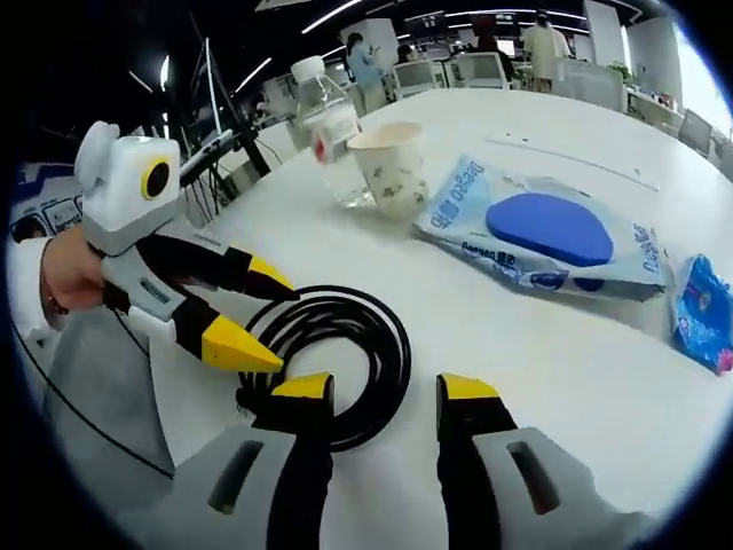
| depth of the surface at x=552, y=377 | 3.9 inches |
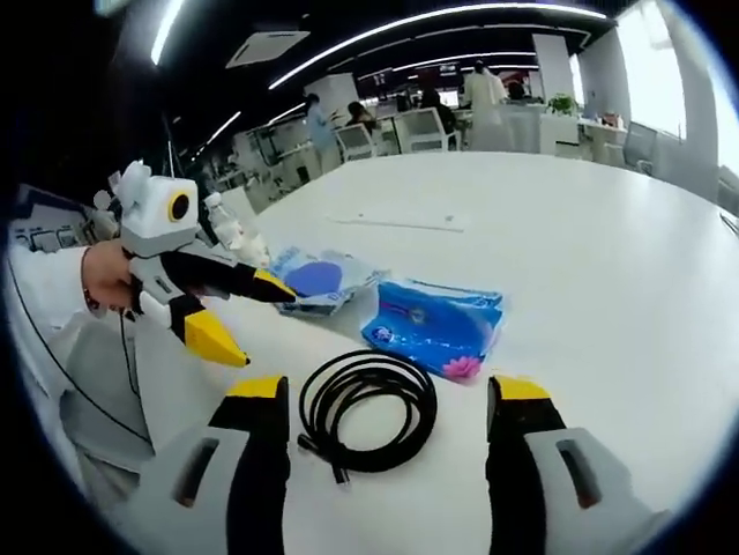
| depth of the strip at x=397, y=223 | 18.0 inches |
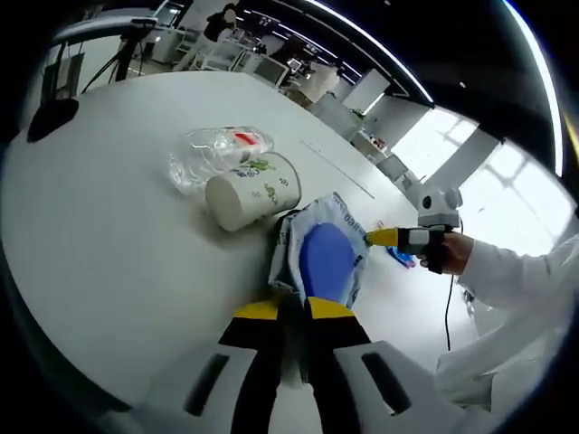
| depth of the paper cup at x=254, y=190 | 6.3 inches |
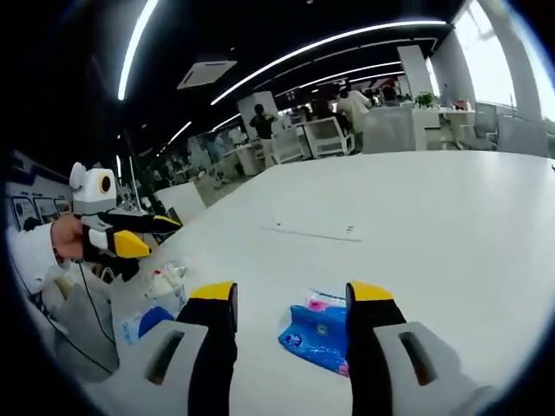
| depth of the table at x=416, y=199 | 15.1 inches |
